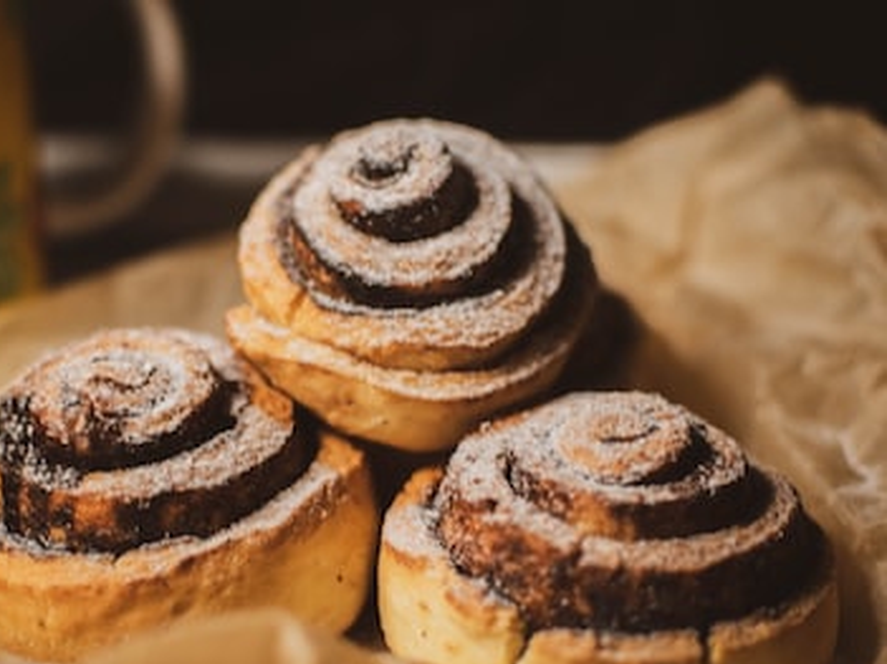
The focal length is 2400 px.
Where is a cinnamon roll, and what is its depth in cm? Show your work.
Location: (607, 574)
Edges: (385, 544), (835, 599)
Span in the image = √((835 − 385)² + (599 − 544)²) = 453 px
Actual span ≈ 7.3 cm
Depth = focal length × actual span / span in the image = 2400 × 7.3 / 453 = 38.7 cm
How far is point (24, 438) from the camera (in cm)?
41.5
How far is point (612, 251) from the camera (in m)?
0.53
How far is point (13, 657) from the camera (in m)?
0.41
